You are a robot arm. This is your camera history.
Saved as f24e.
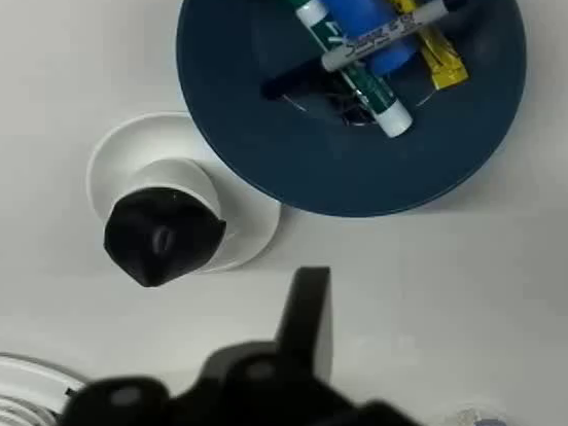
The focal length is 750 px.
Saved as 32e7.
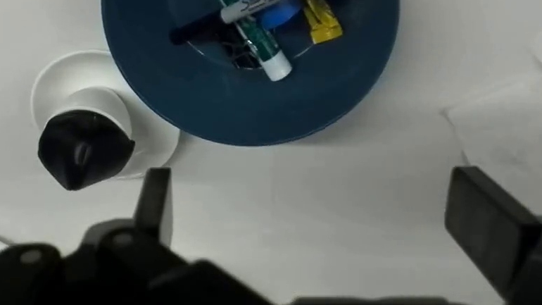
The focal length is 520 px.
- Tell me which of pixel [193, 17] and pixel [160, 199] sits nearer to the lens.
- The nearer one is pixel [160, 199].
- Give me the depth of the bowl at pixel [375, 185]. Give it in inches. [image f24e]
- Depth: 17.1 inches.
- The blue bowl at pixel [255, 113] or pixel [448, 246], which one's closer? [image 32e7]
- The blue bowl at pixel [255, 113], I think.
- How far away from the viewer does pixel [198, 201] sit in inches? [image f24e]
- 17.1 inches from the camera.
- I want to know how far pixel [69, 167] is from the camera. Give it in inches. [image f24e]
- Maybe 20.1 inches.
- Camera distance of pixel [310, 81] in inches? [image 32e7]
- Depth: 14.7 inches.
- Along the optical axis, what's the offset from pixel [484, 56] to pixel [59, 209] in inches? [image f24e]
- My estimate is 4.8 inches.
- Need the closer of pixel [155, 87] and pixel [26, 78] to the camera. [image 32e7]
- Pixel [155, 87] is the nearer one.
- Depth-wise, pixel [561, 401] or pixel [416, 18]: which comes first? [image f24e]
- The nearer one is pixel [416, 18].
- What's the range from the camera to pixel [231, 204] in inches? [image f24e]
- It's roughly 19.4 inches from the lens.
